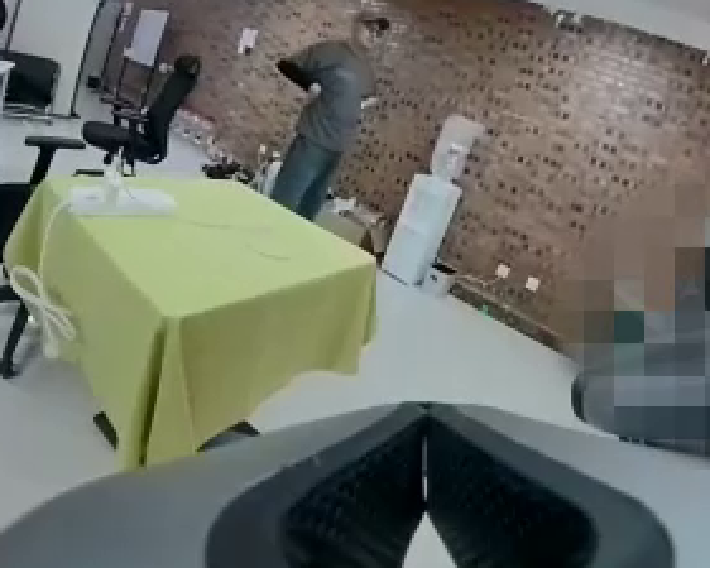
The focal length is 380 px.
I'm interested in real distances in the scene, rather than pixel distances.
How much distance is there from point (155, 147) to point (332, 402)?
7.123 ft

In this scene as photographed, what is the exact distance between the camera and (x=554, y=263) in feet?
8.430

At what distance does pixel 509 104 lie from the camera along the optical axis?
8.345 feet

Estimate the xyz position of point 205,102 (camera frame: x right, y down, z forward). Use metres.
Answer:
(-2.036, -2.315, 4.600)

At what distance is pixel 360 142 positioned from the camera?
3.365 meters

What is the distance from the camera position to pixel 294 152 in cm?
225.7

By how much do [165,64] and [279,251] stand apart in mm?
5877

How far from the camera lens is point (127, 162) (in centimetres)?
259.2

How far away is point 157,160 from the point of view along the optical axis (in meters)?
2.610

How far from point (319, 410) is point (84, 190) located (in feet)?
3.827

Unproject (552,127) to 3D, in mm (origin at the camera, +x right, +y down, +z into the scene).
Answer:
(1438, -1137, 2394)

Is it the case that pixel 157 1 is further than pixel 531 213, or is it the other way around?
pixel 157 1

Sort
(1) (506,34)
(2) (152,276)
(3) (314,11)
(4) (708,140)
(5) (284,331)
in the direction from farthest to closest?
(3) (314,11) > (1) (506,34) > (4) (708,140) > (5) (284,331) > (2) (152,276)

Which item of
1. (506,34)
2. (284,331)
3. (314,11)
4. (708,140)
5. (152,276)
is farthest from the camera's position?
(314,11)

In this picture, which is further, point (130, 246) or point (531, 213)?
point (531, 213)

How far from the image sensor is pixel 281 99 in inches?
151.83

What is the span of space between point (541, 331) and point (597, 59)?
2.117 meters

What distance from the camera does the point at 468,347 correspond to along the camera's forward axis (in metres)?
2.372

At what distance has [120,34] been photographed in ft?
19.701

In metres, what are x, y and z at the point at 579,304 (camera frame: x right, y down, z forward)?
(1.632, 0.193, 2.509)

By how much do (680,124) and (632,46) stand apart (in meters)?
0.681

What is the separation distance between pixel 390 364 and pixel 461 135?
1.746 m

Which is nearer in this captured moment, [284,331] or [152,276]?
[152,276]
